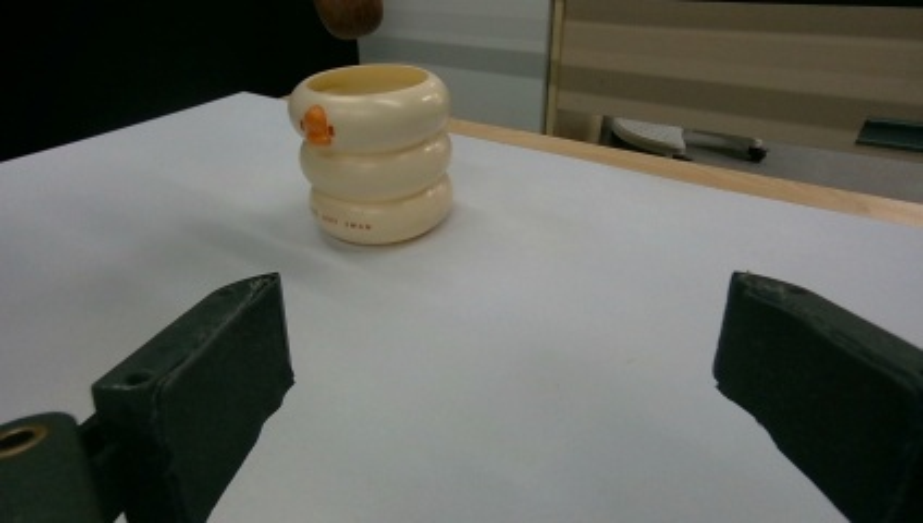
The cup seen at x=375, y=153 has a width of 9.4 cm.
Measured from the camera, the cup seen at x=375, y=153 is 28.5 cm away.
